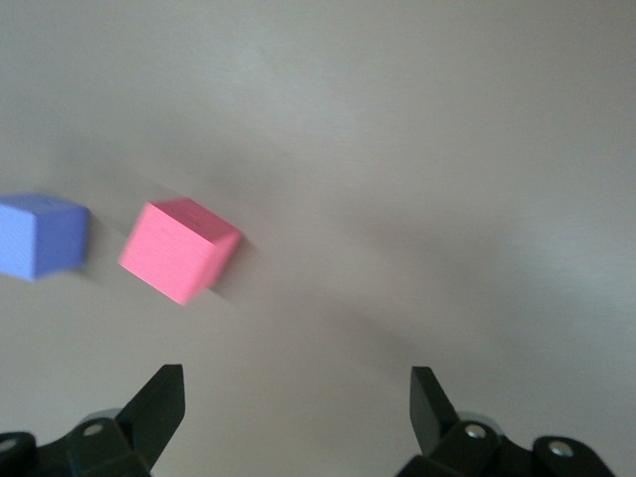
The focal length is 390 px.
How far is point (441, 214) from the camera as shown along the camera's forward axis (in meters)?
0.326

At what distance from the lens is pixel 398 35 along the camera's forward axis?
0.305 metres

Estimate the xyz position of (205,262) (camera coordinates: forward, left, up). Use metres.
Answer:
(0.304, 0.091, -0.016)

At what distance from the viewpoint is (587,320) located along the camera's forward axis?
1.065ft

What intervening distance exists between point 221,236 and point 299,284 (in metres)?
0.085

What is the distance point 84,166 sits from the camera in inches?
14.37

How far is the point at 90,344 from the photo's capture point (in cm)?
40.2

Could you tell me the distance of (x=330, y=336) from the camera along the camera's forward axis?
36.1 centimetres

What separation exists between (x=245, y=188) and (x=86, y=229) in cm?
17.1

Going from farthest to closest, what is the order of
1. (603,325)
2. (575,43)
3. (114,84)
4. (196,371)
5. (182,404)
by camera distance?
(196,371)
(114,84)
(603,325)
(575,43)
(182,404)

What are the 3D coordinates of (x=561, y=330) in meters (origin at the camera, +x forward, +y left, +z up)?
(0.329, -0.208, -0.076)

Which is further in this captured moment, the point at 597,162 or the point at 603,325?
the point at 603,325

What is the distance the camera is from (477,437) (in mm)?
101

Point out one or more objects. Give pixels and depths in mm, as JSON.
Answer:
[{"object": "blue cube", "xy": [40, 234], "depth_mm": 328}]

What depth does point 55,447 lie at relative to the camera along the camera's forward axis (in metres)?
0.105

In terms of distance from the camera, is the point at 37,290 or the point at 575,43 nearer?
the point at 575,43

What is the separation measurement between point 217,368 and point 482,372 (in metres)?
0.254

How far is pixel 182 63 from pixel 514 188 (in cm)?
30.1
